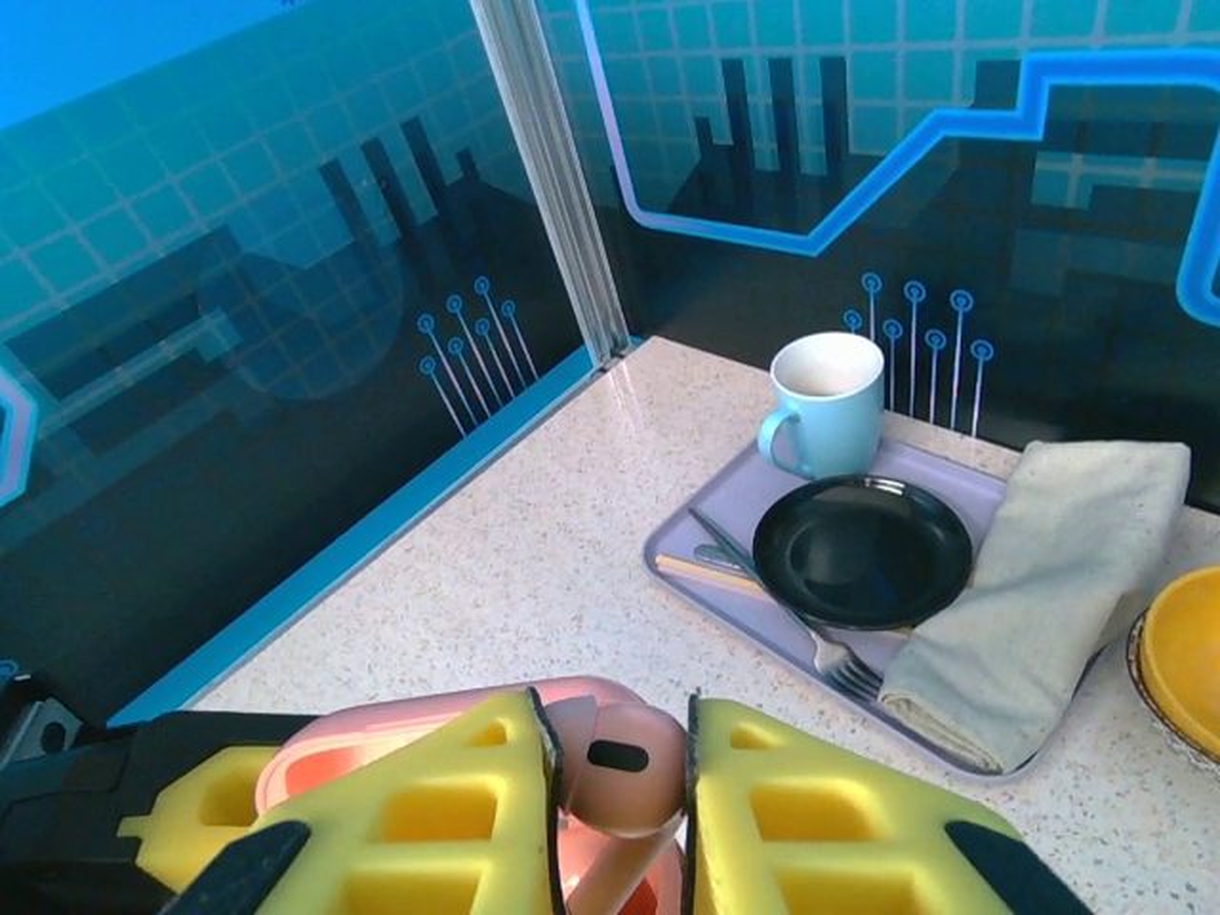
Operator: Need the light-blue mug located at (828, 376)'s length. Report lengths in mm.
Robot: About 117 mm.
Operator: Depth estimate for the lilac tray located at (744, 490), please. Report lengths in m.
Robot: About 0.630 m.
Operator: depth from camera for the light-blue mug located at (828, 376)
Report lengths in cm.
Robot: About 59.1 cm.
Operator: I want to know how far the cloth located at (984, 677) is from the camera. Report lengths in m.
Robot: About 0.438 m.
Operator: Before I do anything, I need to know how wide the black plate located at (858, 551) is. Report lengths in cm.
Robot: About 14.8 cm.
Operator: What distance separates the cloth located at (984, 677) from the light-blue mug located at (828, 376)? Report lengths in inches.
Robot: About 10.0 in.
